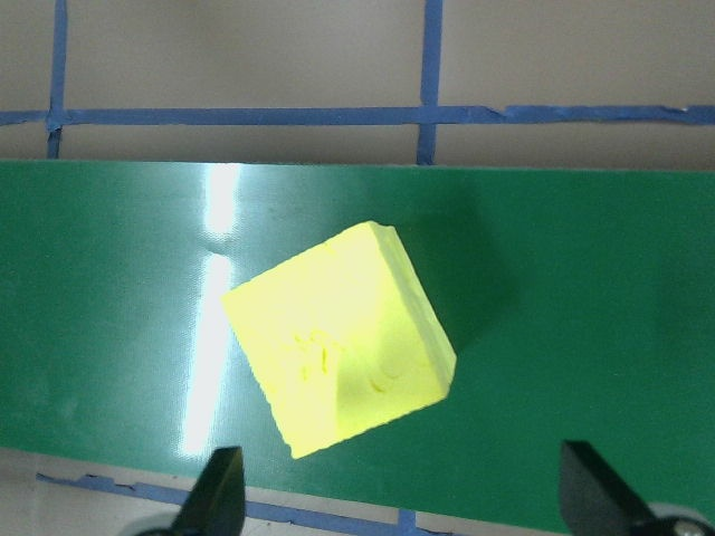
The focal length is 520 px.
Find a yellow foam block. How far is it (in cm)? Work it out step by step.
Pixel: (343, 341)
Opposite edges: (302, 253), (382, 423)
Size in pixels = √((382 - 302)² + (423 - 253)²) = 188 px
Actual size ≈ 6.0 cm
Depth = focal length × actual size / size in pixels = 520 × 6.0 / 188 = 16.6 cm
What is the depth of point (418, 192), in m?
0.221
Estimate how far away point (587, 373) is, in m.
0.208
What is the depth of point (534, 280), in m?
0.212
